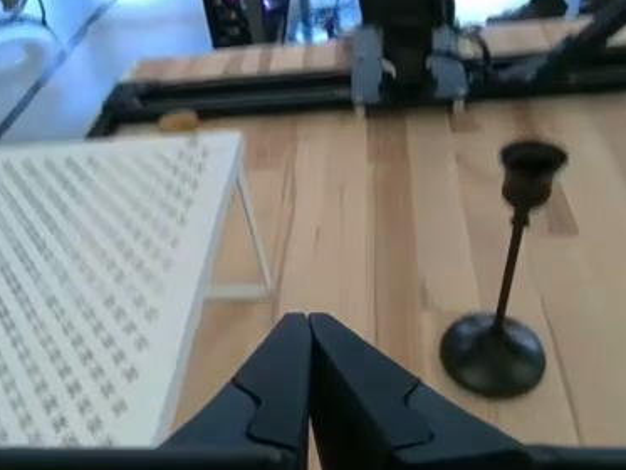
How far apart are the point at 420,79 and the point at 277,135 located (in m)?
0.18

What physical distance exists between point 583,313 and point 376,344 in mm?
157

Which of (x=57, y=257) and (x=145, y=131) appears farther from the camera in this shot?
(x=145, y=131)

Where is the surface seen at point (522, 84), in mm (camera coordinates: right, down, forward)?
(235, -169, 641)

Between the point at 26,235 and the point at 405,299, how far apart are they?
0.29 meters

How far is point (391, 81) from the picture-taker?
658mm

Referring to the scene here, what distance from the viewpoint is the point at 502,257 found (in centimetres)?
47.9

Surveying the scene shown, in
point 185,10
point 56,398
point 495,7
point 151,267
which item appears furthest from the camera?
point 185,10

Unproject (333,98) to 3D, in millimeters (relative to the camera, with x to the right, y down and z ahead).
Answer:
(23, -167, 674)

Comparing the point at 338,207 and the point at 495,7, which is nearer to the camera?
the point at 338,207

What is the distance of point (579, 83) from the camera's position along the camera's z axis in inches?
25.00

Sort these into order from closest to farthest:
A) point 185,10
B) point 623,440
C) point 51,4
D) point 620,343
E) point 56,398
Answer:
point 56,398 → point 623,440 → point 620,343 → point 185,10 → point 51,4

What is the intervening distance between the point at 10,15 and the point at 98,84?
56.53 inches

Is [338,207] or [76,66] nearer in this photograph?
[338,207]

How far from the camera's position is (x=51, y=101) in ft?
8.97

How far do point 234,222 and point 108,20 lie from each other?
346.5cm

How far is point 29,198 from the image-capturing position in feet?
1.11

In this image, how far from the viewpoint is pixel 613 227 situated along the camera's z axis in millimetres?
492

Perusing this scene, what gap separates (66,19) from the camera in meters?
3.60

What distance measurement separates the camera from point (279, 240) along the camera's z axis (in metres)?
0.52

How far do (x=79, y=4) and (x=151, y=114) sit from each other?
3740mm

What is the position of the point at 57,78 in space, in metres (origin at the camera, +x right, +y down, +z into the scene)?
(-1.434, -0.882, 2.936)

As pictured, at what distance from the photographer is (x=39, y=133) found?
2497mm
